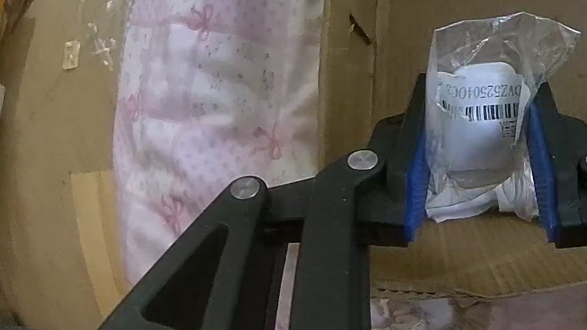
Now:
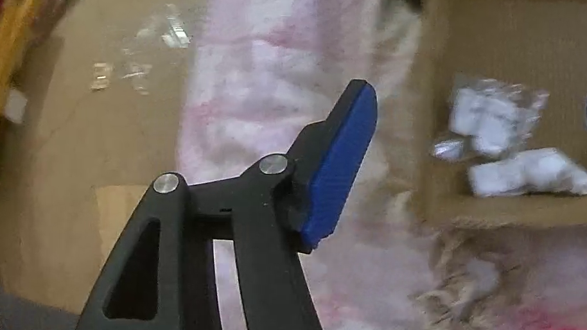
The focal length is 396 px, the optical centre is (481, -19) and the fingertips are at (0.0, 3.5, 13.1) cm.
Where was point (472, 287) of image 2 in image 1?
[423, 325]
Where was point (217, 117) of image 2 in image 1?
[141, 114]
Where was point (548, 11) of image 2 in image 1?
out of view
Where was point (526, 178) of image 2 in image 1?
[492, 193]
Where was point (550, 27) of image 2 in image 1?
out of view
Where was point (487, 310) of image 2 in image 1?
out of view
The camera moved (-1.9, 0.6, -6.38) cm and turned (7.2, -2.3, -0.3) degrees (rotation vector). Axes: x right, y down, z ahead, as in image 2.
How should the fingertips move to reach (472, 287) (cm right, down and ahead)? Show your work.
In image 1: (423, 325)
Lens distortion: too large to triangulate
Depth ≈ 18.3 cm
Right of the camera ≈ -0.5 cm
Down from the camera ≈ 18.2 cm
Offset = (right, down, depth) - fingertips = (-0.5, 18.2, 18.3) - (0.0, 3.5, 13.1) = (-0.5, 14.7, 5.2) cm
Would the fingertips close on that exact spot? no
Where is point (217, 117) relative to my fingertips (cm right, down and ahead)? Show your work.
In image 1: (141, 114)
Lens distortion: too large to triangulate
Depth ≈ 23.8 cm
Right of the camera ≈ -20.0 cm
Down from the camera ≈ 10.3 cm
Offset = (right, down, depth) - fingertips = (-20.0, 10.3, 23.8) - (0.0, 3.5, 13.1) = (-20.0, 6.8, 10.7) cm
Would the fingertips close on that exact spot? no
